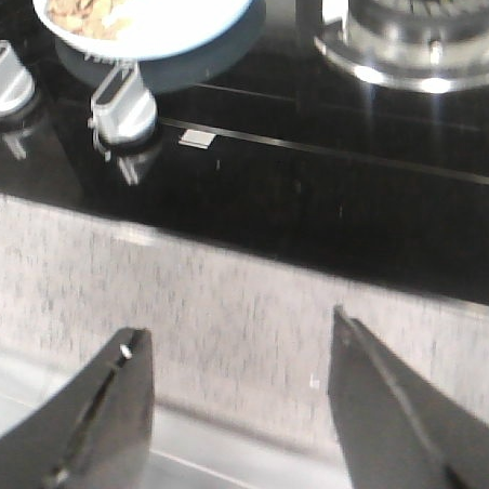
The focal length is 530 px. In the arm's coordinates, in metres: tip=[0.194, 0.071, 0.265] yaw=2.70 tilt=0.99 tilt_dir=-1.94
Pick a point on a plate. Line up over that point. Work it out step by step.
Plate: pixel (192, 7)
Where the gripper would land: (281, 486)
Error right in the picture ≈ -0.045 m
Error up in the picture ≈ 0.339 m
Picture right, in the arm's axes = (cos(yaw), sin(yaw)) = (cos(2.70), sin(2.70)) = (-0.904, 0.427)
Picture up, in the arm's axes = (-sin(yaw), cos(yaw)) = (-0.427, -0.904)
Move = error right × picture right + error up × picture up = -0.045 × (-0.904, 0.427) + 0.339 × (-0.427, -0.904) = (-0.104, -0.326) m
New position = tip + move = (0.194, 0.071) + (-0.104, -0.326) = (0.090, -0.255) m
Length of the move = √((-0.104)² + (-0.326)²) = 0.342 m
Lined up before the move (within 0.02 m)? 0.342 ≥ 0.02, so no
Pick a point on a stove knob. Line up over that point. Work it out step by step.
Stove knob: pixel (124, 107)
Where the gripper would land: (281, 486)
Error right in the picture ≈ -0.080 m
Error up in the picture ≈ 0.210 m
Picture right, in the arm's axes = (cos(yaw), sin(yaw)) = (cos(2.70), sin(2.70)) = (-0.904, 0.427)
Picture up, in the arm's axes = (-sin(yaw), cos(yaw)) = (-0.427, -0.904)
Move = error right × picture right + error up × picture up = -0.080 × (-0.904, 0.427) + 0.210 × (-0.427, -0.904) = (-0.017, -0.224) m
New position = tip + move = (0.194, 0.071) + (-0.017, -0.224) = (0.177, -0.153) m
Length of the move = √((-0.017)² + (-0.224)²) = 0.225 m
Lined up before the move (within 0.02 m)? 0.225 ≥ 0.02, so no
